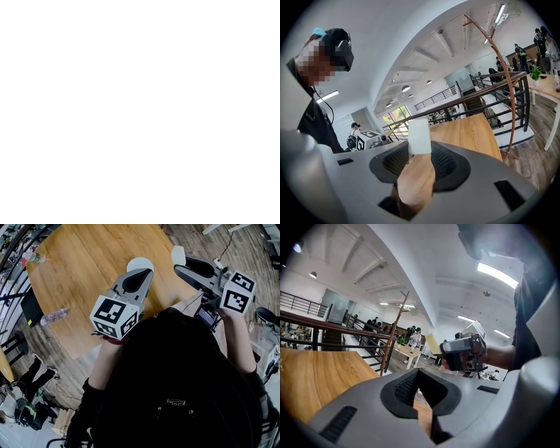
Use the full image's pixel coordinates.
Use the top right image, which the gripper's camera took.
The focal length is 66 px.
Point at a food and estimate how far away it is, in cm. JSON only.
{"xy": [420, 137], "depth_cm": 10.7}
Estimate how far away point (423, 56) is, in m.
3.293
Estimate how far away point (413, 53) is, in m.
2.756
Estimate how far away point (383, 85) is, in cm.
162.4
